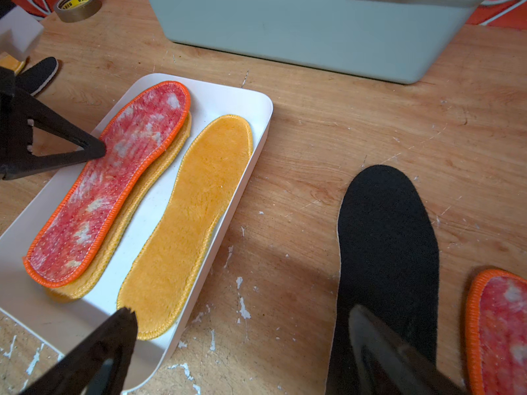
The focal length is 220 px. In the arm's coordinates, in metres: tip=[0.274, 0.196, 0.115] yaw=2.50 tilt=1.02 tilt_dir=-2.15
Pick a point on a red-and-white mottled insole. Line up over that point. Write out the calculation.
Red-and-white mottled insole: pixel (141, 130)
Going straight down, the gripper lands at: (254, 328)
Error right in the image: about -0.130 m
Error up in the image: about 0.190 m
Image right, in the arm's axes = (cos(yaw), sin(yaw)) = (cos(2.50), sin(2.50)) = (-0.801, 0.598)
Image up, in the arm's axes = (-sin(yaw), cos(yaw)) = (-0.598, -0.801)
Move = error right * image right + error up * image up = -0.130 * (-0.801, 0.598) + 0.190 * (-0.598, -0.801) = (-0.009, -0.230) m
Target = tip + move = (0.274, 0.196) + (-0.009, -0.230) = (0.265, -0.034) m
Distance to move = sqrt((-0.009)^2 + (-0.230)^2) = 0.230 m
Already lined up (within 0.02 m)? 0.230 >= 0.02, so no
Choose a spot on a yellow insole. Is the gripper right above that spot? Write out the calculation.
Yellow insole: pixel (158, 283)
Going straight down, the gripper lands at: (254, 328)
Error right in the image: about -0.083 m
Error up in the image: about 0.031 m
Image right, in the arm's axes = (cos(yaw), sin(yaw)) = (cos(2.50), sin(2.50)) = (-0.801, 0.598)
Image up, in the arm's axes = (-sin(yaw), cos(yaw)) = (-0.598, -0.801)
Move = error right * image right + error up * image up = -0.083 * (-0.801, 0.598) + 0.031 * (-0.598, -0.801) = (0.048, -0.074) m
Target = tip + move = (0.274, 0.196) + (0.048, -0.074) = (0.322, 0.122) m
Distance to move = sqrt(0.048^2 + (-0.074)^2) = 0.088 m
Lined up (within 0.02 m)? 0.088 >= 0.02, so no
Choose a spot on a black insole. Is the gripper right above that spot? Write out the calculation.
Black insole: pixel (389, 249)
Going straight down, the gripper lands at: (254, 328)
Error right in the image: about 0.120 m
Error up in the image: about 0.057 m
Image right, in the arm's axes = (cos(yaw), sin(yaw)) = (cos(2.50), sin(2.50)) = (-0.801, 0.598)
Image up, in the arm's axes = (-sin(yaw), cos(yaw)) = (-0.598, -0.801)
Move = error right * image right + error up * image up = 0.120 * (-0.801, 0.598) + 0.057 * (-0.598, -0.801) = (-0.130, 0.026) m
Target = tip + move = (0.274, 0.196) + (-0.130, 0.026) = (0.144, 0.222) m
Distance to move = sqrt((-0.130)^2 + 0.026^2) = 0.133 m
Lined up (within 0.02 m)? 0.133 >= 0.02, so no
